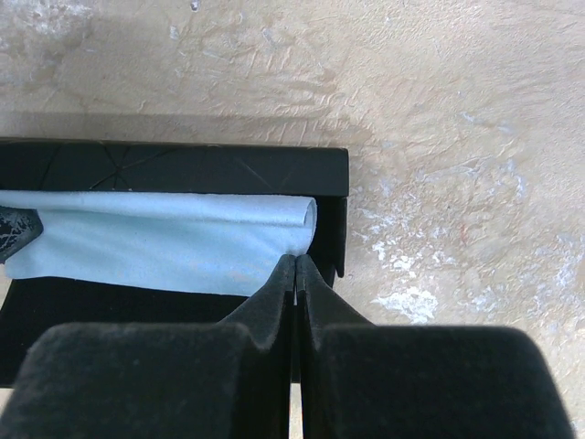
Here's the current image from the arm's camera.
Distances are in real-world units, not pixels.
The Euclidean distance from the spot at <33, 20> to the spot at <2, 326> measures 141 mm.
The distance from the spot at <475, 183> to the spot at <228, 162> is 116 mm.
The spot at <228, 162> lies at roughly 131 mm from the camera.
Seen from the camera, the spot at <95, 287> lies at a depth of 167 mm.
